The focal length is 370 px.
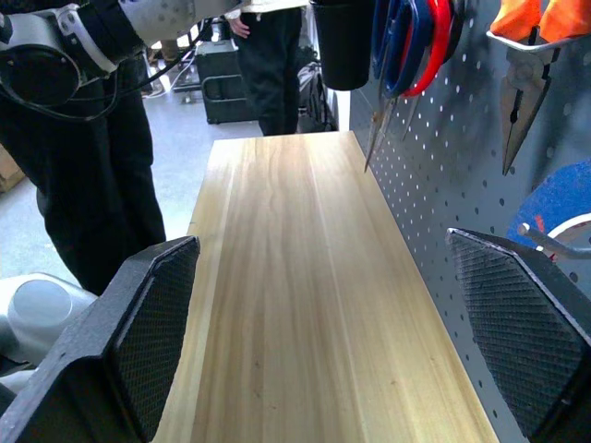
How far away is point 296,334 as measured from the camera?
0.362m

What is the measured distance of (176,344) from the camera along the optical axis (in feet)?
0.277

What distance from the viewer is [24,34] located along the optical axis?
0.990ft

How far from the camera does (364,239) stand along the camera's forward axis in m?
0.477

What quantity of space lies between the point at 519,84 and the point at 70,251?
911 millimetres

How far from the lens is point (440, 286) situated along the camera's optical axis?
372 mm

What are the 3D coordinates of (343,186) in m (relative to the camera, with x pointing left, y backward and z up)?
(-0.086, -0.595, 0.055)

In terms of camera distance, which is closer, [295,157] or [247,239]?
[247,239]

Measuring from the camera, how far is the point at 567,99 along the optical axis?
0.171 metres

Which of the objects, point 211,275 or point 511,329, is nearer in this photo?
point 511,329

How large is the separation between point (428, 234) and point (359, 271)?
90 millimetres

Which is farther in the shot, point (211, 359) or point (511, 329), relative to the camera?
point (211, 359)

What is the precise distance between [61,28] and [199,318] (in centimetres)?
30.4

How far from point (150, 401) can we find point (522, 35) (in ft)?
0.647

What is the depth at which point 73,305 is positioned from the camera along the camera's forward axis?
397 mm

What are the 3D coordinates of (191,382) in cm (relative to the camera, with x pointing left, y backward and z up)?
(8.9, -32.7, -14.6)

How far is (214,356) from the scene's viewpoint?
0.348 meters
